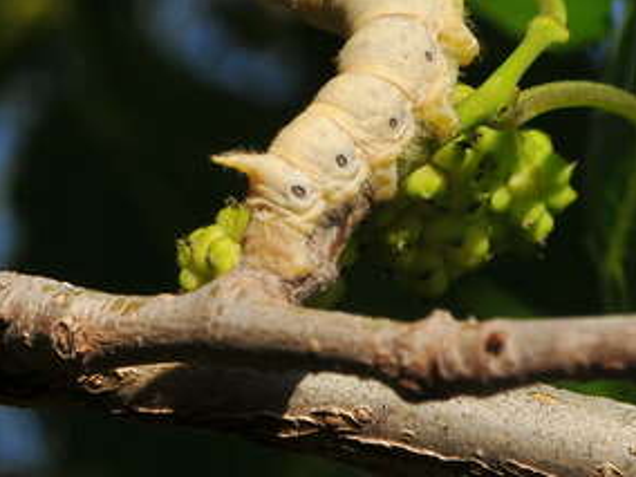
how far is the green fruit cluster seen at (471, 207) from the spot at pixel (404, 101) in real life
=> 2.1 centimetres
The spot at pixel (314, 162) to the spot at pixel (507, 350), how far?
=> 4.2 centimetres
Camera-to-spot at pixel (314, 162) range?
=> 25.0 centimetres
